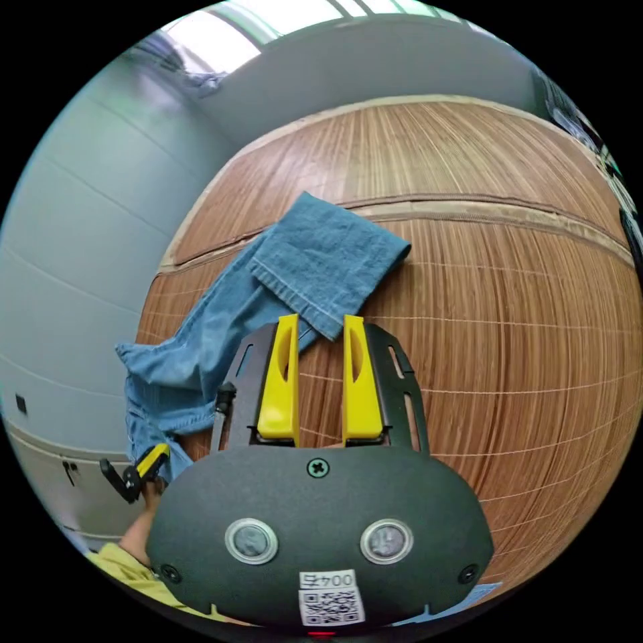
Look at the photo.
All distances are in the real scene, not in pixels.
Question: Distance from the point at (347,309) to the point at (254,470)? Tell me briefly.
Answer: ~15.9 cm

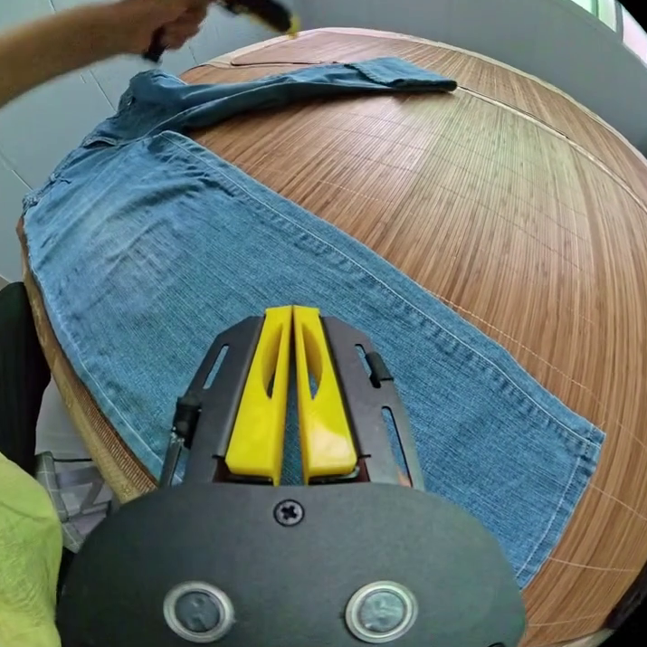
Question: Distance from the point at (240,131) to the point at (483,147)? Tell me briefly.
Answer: ~37.7 cm

